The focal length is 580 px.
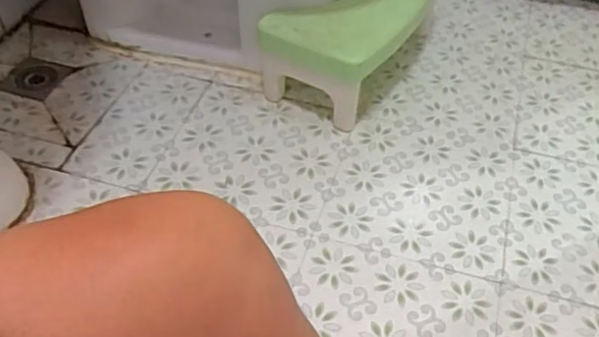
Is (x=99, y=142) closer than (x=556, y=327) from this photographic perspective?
No

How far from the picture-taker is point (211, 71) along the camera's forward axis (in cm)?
120.9

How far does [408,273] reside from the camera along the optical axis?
88.4 centimetres

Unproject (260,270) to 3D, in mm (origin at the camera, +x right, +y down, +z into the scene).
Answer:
(-26, 71, 405)

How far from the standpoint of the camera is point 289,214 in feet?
3.183

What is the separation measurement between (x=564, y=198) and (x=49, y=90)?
1.007 m

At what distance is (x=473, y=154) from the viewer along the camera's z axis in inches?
41.73

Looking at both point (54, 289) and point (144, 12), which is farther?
point (144, 12)

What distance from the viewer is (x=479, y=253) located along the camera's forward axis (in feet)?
2.985

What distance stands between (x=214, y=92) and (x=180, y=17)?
0.246 meters

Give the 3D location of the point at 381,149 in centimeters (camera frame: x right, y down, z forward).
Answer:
(15.3, -3.4, 106.9)

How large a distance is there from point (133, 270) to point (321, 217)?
622 millimetres

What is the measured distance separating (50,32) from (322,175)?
75.2 cm

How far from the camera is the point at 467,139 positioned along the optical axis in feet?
3.573

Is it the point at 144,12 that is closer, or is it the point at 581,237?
the point at 581,237

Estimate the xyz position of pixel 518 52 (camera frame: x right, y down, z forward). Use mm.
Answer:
(493, -259, 1282)

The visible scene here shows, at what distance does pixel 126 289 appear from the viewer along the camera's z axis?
0.347m

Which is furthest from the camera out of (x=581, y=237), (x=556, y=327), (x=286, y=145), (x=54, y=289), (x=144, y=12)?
(x=144, y=12)

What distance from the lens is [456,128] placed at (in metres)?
1.106

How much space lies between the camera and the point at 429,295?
0.858 meters

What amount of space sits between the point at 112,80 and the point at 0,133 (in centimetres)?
22.8

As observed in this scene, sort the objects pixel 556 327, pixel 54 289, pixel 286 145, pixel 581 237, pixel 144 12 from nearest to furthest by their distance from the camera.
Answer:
pixel 54 289 < pixel 556 327 < pixel 581 237 < pixel 286 145 < pixel 144 12

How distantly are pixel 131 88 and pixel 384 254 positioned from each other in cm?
62.2
